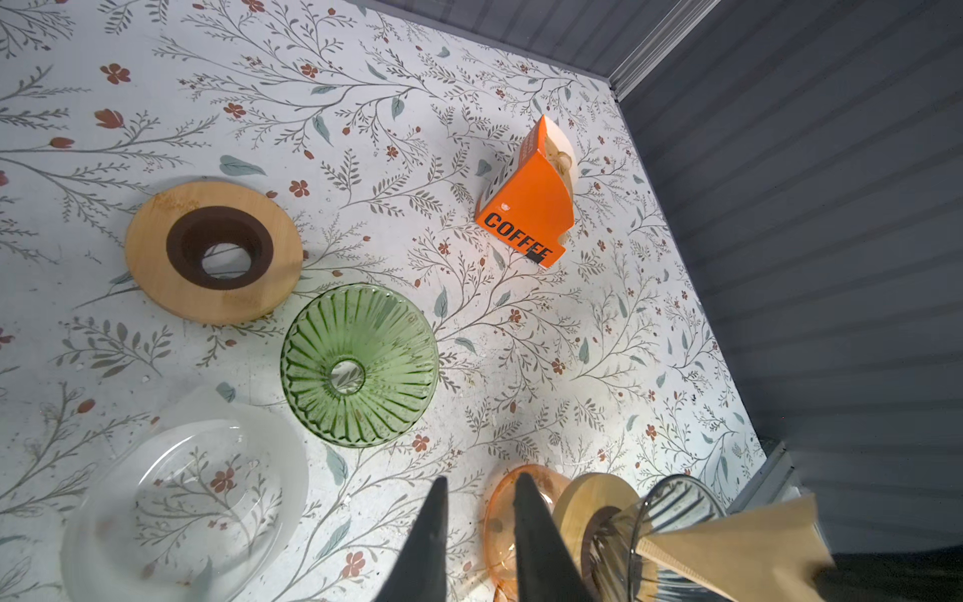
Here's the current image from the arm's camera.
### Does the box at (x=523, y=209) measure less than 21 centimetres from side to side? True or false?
true

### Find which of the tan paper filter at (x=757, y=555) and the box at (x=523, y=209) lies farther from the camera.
the box

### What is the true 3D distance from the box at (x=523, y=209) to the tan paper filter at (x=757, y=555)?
299 millimetres

